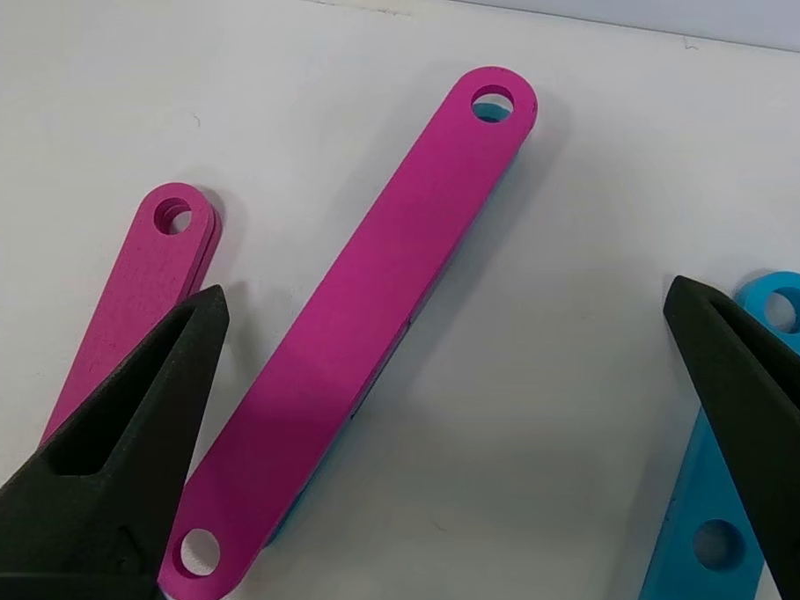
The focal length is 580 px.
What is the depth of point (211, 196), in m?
0.14
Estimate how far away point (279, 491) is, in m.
0.11
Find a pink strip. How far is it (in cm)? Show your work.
Location: (363, 325)
Edge pixels: (304, 308), (386, 362)
Span in pixels = sqrt((386 - 304)^2 + (362 - 308)^2) = 98 px
Actual span ≈ 2.1 cm
Depth = focal length * actual span / span in pixels = 580 * 2.1 / 98 = 12.4 cm
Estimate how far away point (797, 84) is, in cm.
13.7
